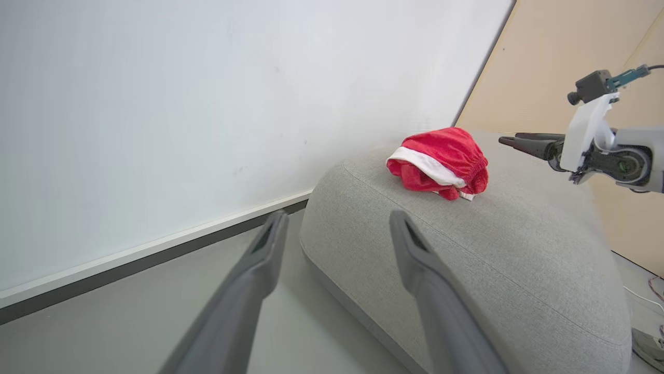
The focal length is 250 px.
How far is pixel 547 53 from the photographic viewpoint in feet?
3.737

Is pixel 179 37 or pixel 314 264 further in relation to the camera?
pixel 314 264

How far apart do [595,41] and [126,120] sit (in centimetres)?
168.9

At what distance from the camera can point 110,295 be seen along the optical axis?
18.93 inches

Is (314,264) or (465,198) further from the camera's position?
(314,264)

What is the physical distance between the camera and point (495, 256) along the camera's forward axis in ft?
1.187

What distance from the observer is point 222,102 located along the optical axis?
0.484 m

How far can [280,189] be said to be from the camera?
0.748 meters

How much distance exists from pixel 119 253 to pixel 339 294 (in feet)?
1.486

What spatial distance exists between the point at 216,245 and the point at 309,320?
0.310 meters

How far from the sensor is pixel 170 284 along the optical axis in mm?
538

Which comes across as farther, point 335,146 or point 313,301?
point 335,146

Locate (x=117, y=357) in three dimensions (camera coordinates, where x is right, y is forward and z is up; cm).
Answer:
(-36.5, 40.5, -26.8)

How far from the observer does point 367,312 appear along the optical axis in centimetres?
48.6

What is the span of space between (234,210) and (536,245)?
63.7cm

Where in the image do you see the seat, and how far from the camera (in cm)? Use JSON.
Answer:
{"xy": [466, 250], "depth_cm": 37.2}

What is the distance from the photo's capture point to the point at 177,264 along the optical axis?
1.907ft

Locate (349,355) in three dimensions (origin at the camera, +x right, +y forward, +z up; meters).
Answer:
(0.035, 0.517, -0.324)
